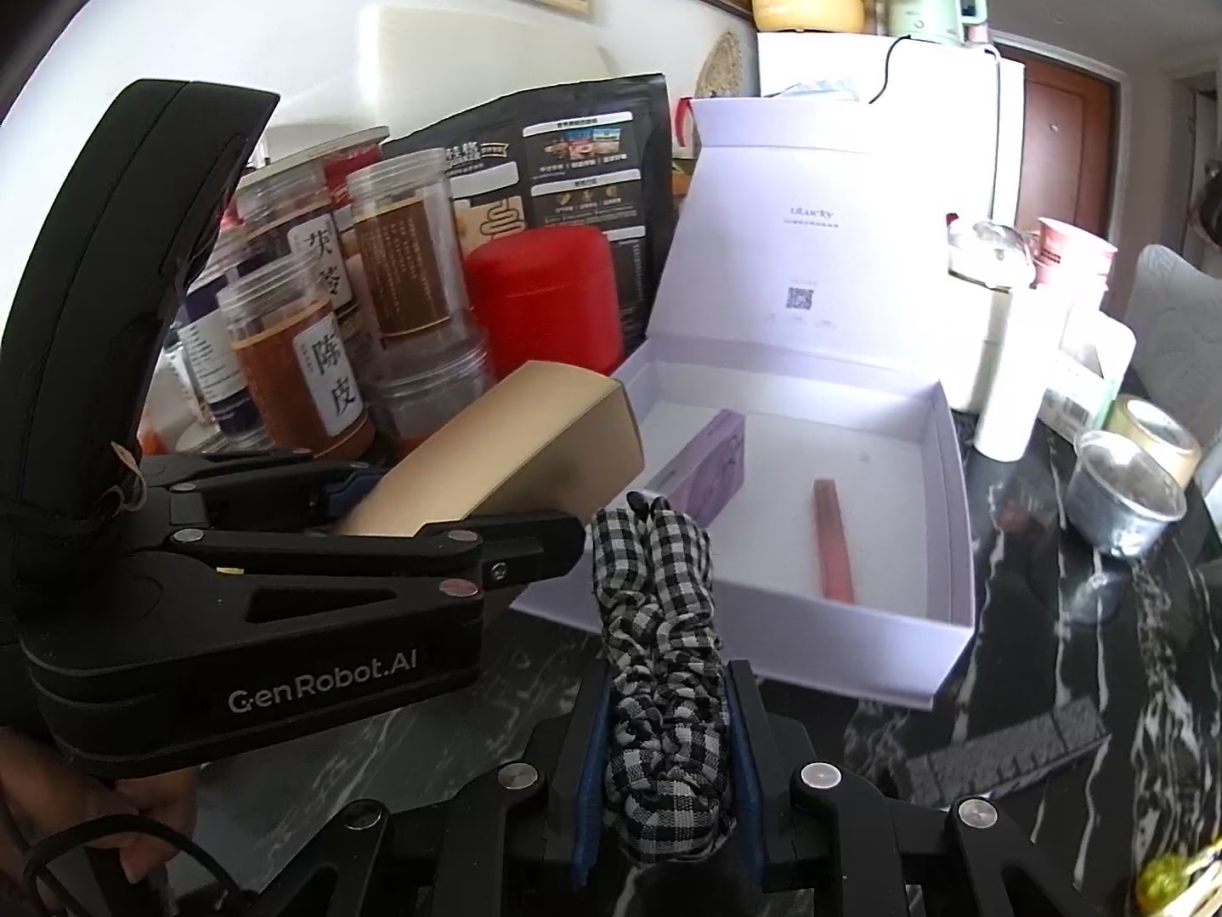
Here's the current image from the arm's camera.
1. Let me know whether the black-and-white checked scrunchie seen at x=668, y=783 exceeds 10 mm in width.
yes
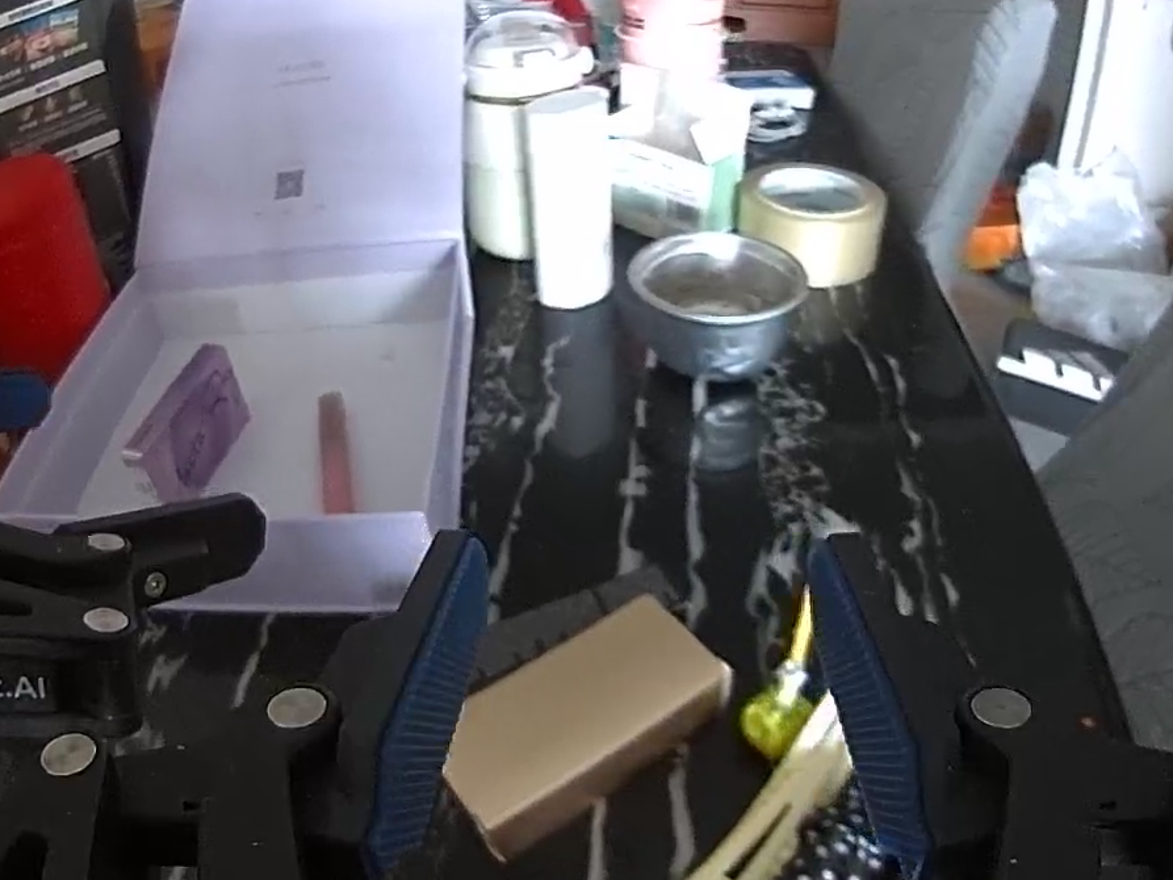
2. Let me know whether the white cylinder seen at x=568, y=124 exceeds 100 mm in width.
no
